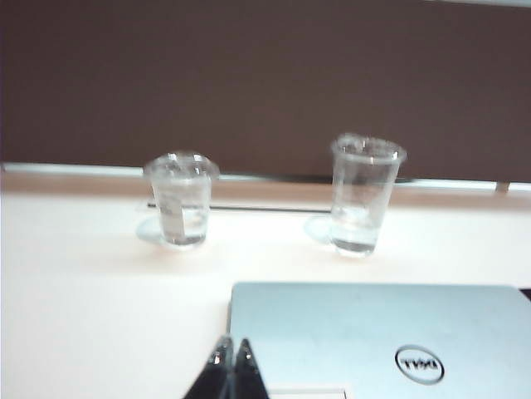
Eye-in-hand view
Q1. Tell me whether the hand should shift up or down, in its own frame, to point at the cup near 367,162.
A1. Move the gripper down.

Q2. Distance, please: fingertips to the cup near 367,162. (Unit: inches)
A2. The cup near 367,162 is 15.3 in away.

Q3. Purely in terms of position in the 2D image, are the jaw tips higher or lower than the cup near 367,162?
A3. The jaw tips are lower in the 2D image.

